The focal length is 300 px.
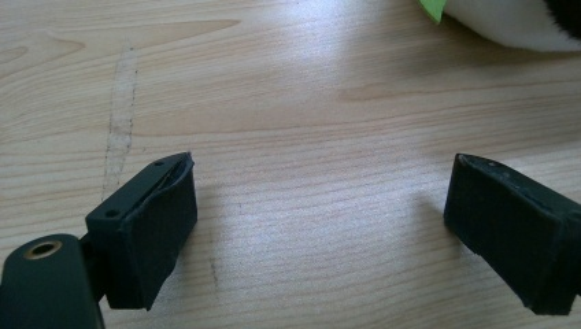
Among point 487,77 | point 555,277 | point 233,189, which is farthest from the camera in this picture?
point 487,77

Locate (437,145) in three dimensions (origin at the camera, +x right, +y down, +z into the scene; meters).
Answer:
(0.056, -0.007, 0.112)

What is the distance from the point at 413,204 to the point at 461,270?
24 millimetres

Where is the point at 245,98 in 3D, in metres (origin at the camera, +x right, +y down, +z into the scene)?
(-0.018, -0.027, 0.122)

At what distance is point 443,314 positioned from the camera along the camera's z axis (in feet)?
0.29

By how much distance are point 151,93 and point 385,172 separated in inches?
3.89

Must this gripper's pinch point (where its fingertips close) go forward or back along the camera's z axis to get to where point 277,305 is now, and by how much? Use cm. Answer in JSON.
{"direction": "back", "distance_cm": 2.3}

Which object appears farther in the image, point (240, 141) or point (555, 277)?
point (240, 141)

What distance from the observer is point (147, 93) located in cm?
12.3

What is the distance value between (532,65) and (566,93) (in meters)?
0.02

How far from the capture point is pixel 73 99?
122 mm

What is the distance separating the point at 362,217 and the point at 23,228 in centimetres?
11.3

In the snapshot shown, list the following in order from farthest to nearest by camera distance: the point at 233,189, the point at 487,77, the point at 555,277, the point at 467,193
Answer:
the point at 487,77, the point at 233,189, the point at 467,193, the point at 555,277

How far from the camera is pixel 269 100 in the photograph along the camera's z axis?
121 millimetres

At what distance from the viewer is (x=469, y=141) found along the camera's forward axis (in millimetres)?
113

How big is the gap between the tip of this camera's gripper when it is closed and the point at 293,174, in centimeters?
1.0

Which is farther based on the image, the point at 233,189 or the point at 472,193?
the point at 233,189

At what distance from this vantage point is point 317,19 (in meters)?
0.14

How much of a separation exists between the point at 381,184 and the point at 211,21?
110 millimetres

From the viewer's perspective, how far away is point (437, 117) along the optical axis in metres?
0.12

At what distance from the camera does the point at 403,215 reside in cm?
10.0

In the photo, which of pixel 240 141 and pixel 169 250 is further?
pixel 240 141

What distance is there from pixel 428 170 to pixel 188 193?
82 mm

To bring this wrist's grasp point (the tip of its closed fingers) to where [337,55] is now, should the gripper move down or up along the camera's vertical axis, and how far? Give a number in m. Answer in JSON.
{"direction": "up", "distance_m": 0.050}

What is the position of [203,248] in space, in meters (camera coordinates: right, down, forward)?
(-0.028, 0.027, 0.096)

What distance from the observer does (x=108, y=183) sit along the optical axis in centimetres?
10.6

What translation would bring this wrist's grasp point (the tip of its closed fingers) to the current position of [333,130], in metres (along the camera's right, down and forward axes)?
(0.007, -0.015, 0.003)
